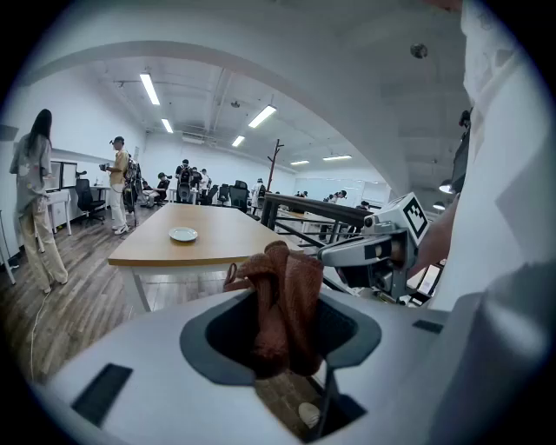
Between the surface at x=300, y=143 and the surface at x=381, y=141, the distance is 345 cm.
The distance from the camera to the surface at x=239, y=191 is 233 cm.
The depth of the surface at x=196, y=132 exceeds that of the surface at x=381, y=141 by 225 cm.
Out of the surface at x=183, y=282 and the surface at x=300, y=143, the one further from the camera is the surface at x=300, y=143.
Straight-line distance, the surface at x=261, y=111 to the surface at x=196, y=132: 278 cm.
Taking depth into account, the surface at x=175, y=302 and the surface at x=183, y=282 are 26 cm apart.
